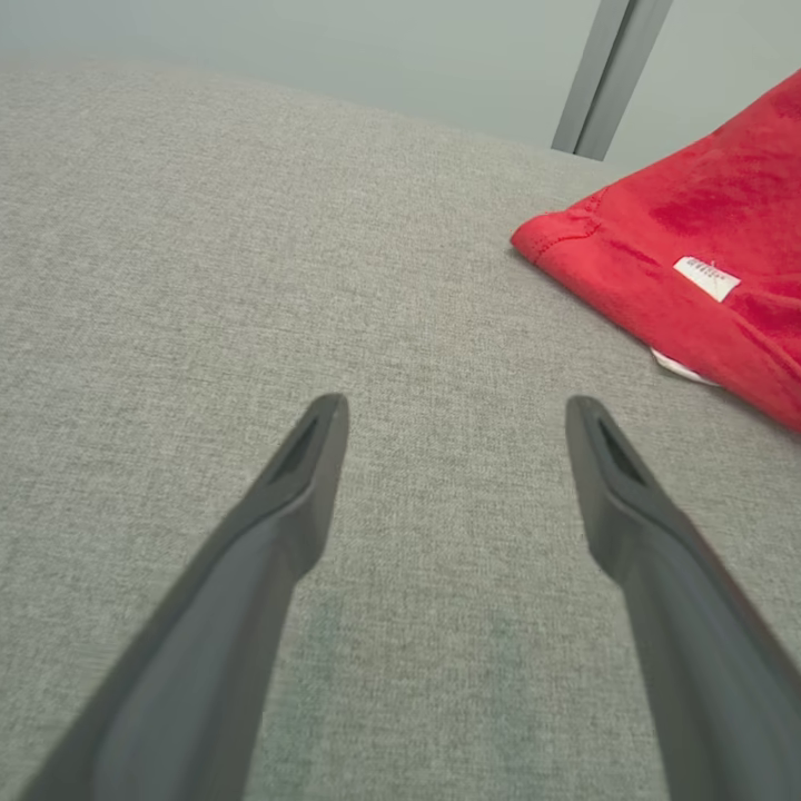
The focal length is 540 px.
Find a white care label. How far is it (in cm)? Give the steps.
Location: (714, 282)
Endpoints: (683, 257), (730, 291)
Apparent size = sqrt((730 - 683)^2 + (291 - 257)^2) = 58 px
Physical size ≈ 2.6 cm
Distance from the camera = focal length * physical size / apparent size = 540 * 2.6 / 58 = 24.2 cm
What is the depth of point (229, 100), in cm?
34.4
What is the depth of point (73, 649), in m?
0.12
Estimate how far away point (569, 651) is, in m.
0.15
